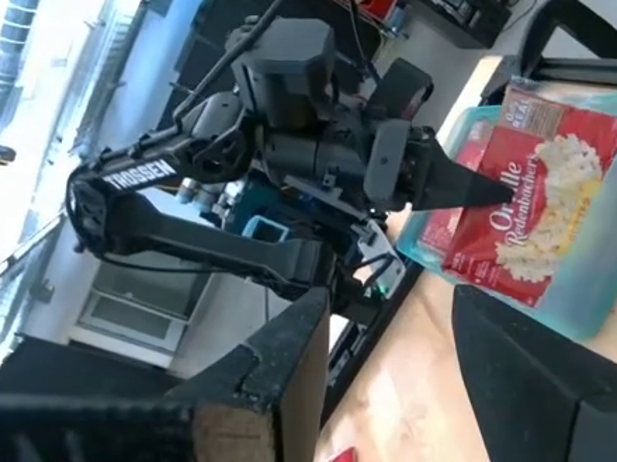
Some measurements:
Quick sanity check: the point at (342, 334) more than 100 cm out from the camera?
no
Tell me which of the point at (295, 407) and the point at (342, 180) sits nearer to the lens.
the point at (295, 407)
How far is the point at (256, 82) to the point at (245, 382)?
30.2 cm
the depth at the point at (256, 82)?
33.4 cm
